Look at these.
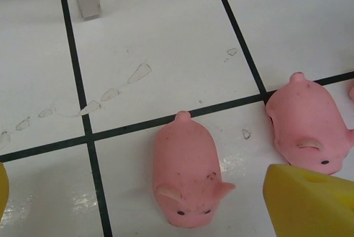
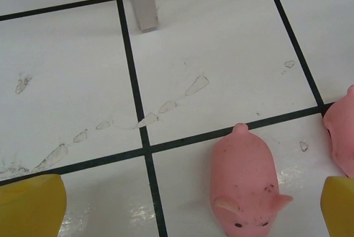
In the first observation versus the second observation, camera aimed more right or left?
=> right
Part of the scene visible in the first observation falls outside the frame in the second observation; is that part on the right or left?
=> right
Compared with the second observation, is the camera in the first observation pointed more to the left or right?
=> right
